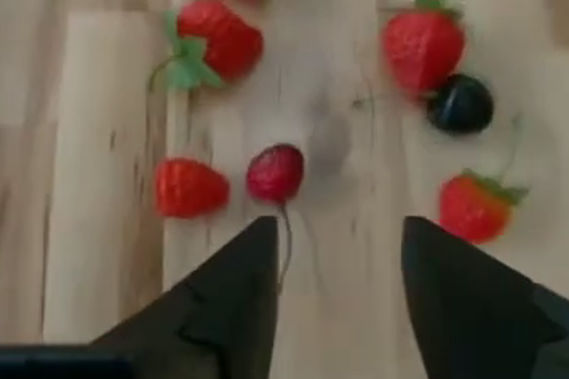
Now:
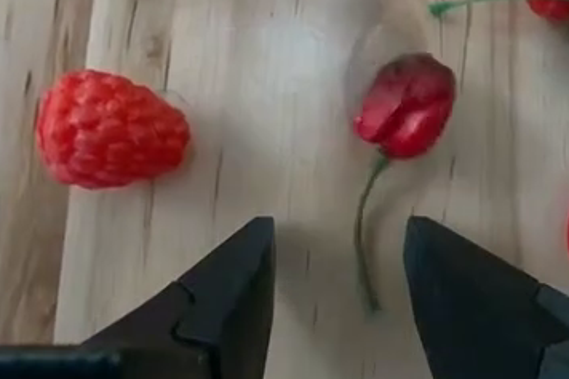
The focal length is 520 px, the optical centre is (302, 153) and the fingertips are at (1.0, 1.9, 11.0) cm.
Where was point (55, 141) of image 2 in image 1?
[159, 197]
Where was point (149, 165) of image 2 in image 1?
[209, 203]
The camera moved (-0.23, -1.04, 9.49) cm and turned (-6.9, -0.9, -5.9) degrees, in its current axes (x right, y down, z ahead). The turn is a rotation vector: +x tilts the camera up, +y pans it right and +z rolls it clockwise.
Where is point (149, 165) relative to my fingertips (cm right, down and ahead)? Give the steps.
Same point in image 1: (209, 203)
Lens distortion: small
With the camera's turn undone = (209, 203) rotated by (6.9, 0.9, 5.9) degrees = (216, 131)
Shift in x = 216 − 149 = 67 px
Pixels from centre = 216 − 302 = -86 px
Depth = (focal length × move right − pixels from centre × move ahead) / shift = (520 × (-0.23) − (-86) × 9.49) / 67 = (-119.6 − (-816.14)) / 67 = 696.54 / 67 = 10.4 cm
Right of the camera = (x − centre x) × depth / focal length = (149 − 302) × 10.4 / 520 = -3.1 cm
Down from the camera = (y − centre y) × depth / focal length = (165 − 153) × 10.4 / 520 = 0.2 cm
From the fingertips = (right, down, depth) − fingertips = (-3.1, 0.2, 10.4) − (1.0, 1.9, 11.0) = (-4.1, -1.7, -0.6) cm
If I closed now, would that point be between the fingertips? maybe
